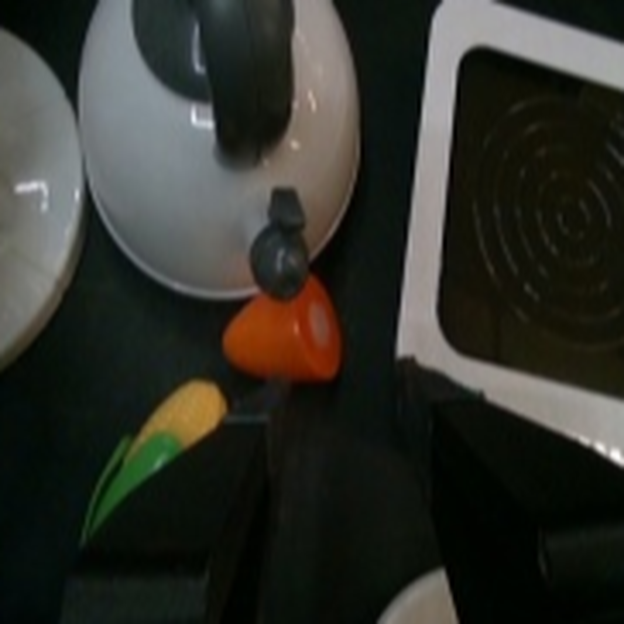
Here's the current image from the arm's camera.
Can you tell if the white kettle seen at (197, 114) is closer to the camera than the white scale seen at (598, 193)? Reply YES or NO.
YES.
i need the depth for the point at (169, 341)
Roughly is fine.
It's roughly 236 mm from the lens.
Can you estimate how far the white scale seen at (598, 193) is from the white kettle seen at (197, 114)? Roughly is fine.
About 180 mm apart.
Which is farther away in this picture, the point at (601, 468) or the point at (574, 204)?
The point at (574, 204), by depth.
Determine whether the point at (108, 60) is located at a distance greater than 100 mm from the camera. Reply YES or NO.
YES.
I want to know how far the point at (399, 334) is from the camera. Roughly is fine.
215 mm from the camera.
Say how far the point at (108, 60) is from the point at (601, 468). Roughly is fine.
About 190 mm apart.
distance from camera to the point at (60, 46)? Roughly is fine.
That's 265 mm.
